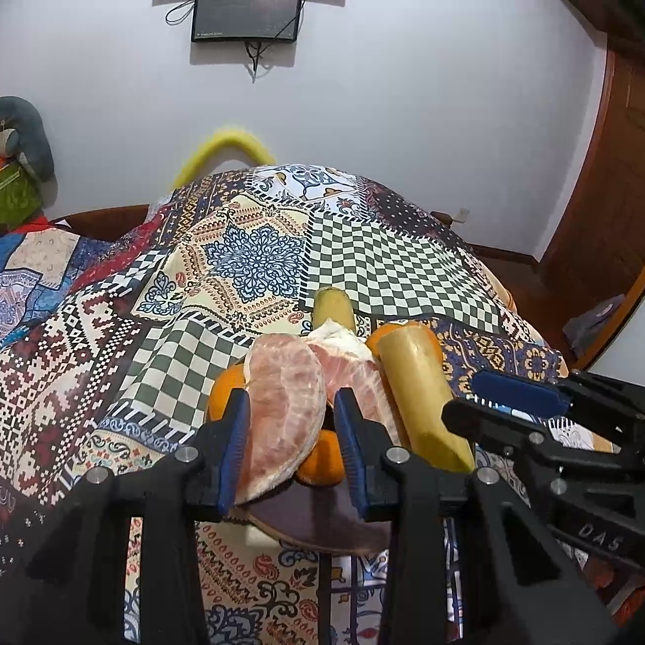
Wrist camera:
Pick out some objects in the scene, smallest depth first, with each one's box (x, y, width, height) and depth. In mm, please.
brown round plate: [241, 477, 149, 78]; 149 mm
peeled pomelo segment: [236, 333, 90, 171]; 154 mm
orange fruit: [296, 429, 49, 57]; 157 mm
yellow foam tube: [378, 325, 97, 147]; 162 mm
orange fruit: [207, 364, 38, 57]; 178 mm
peeled pomelo segment: [306, 320, 95, 125]; 191 mm
yellow-green cylindrical vegetable: [312, 286, 44, 48]; 261 mm
yellow foam tube: [172, 129, 103, 60]; 1094 mm

